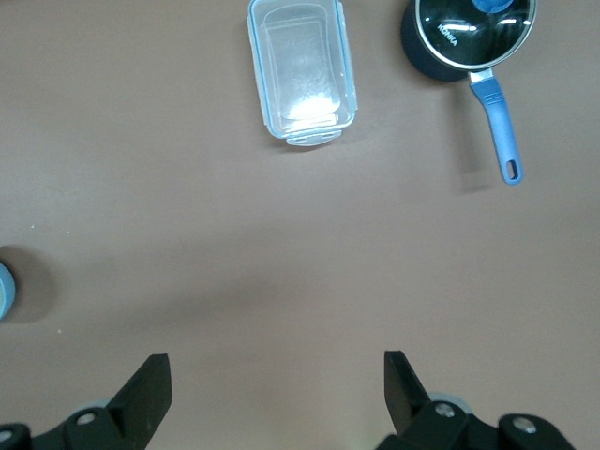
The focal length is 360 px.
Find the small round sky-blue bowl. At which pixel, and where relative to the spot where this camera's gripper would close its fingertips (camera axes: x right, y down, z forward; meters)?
(3, 292), offset (-0.470, 0.046, 0.414)

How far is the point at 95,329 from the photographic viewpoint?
636 mm

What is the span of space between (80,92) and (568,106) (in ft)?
2.64

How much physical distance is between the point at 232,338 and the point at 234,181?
0.908 ft

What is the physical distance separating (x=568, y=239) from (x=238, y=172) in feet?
1.92

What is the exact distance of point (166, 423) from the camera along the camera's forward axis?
25.91 inches

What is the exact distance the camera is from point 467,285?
0.64 meters

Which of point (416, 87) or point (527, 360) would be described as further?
point (527, 360)

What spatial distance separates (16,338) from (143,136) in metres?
0.43

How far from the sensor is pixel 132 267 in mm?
623

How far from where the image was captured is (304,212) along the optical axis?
2.020 ft

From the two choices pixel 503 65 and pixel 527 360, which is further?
pixel 527 360

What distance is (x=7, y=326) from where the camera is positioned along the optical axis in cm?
63.2

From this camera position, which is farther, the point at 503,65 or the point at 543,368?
the point at 543,368

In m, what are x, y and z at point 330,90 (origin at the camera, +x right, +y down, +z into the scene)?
(0.042, -0.204, 0.543)

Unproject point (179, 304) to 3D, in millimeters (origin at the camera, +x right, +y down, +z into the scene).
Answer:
(-215, 136, 632)

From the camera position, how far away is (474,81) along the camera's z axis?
52.9 centimetres

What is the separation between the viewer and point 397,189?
614 millimetres
